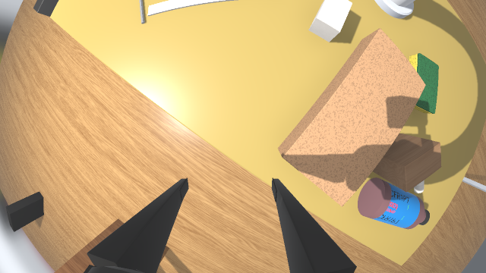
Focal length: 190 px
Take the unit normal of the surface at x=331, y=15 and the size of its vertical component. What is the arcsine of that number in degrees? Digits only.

90

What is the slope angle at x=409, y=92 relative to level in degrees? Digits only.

0

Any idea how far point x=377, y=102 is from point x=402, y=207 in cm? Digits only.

15.6

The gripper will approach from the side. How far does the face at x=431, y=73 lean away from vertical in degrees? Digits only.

90

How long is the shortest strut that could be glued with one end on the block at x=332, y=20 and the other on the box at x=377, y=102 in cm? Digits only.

3.6

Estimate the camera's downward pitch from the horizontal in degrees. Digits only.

81

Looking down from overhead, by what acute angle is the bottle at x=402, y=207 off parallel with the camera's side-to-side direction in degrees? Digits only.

22

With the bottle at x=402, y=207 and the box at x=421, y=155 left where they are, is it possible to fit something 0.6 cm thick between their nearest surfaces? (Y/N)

N.

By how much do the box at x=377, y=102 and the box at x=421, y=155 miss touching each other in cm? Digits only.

0.5

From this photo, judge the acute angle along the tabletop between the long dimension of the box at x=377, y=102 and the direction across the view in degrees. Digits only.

51

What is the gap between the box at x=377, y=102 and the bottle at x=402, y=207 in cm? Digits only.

3.8

